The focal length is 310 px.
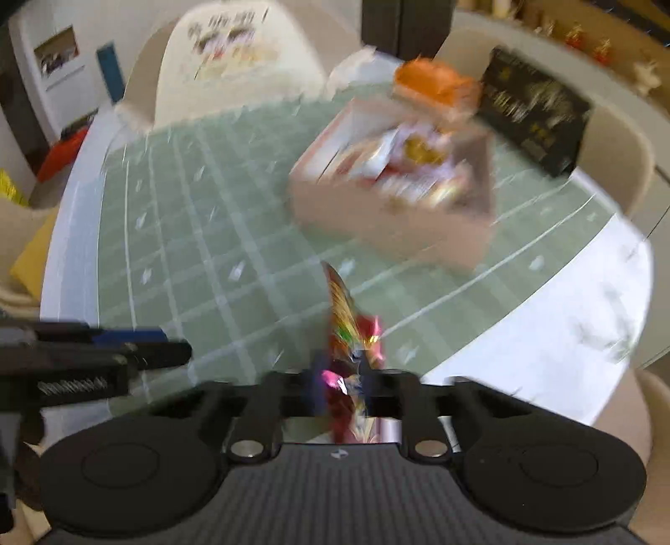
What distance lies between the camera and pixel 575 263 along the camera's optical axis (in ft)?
0.986

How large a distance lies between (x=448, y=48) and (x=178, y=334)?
1.507 metres

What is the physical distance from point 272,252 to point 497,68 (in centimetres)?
52.2

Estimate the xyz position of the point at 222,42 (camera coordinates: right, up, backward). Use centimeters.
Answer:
(-23.4, 48.2, -45.4)

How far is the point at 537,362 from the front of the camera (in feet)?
0.769

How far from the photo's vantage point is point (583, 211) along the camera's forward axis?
0.358 metres

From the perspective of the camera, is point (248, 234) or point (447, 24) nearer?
point (248, 234)

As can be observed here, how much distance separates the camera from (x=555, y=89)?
330mm

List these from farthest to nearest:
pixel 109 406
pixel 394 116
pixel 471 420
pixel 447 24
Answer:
pixel 447 24 → pixel 394 116 → pixel 109 406 → pixel 471 420

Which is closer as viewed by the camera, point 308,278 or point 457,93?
point 308,278

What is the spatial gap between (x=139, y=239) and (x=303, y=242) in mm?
208

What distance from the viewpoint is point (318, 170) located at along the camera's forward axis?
33.5 centimetres

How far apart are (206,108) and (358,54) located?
463mm

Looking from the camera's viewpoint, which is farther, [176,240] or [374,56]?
[374,56]

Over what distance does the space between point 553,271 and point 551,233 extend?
6.5 cm

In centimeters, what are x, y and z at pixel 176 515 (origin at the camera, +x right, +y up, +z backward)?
(-2.6, -3.7, -3.4)

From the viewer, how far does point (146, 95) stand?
519mm

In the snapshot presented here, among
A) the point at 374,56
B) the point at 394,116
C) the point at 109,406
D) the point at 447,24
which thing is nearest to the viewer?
the point at 109,406

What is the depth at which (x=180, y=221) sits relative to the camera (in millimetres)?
337

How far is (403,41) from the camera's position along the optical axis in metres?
1.403

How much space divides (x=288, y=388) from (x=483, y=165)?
0.366 m

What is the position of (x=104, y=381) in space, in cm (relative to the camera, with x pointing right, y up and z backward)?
(-9.4, -3.9, -9.4)

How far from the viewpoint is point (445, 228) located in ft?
0.873
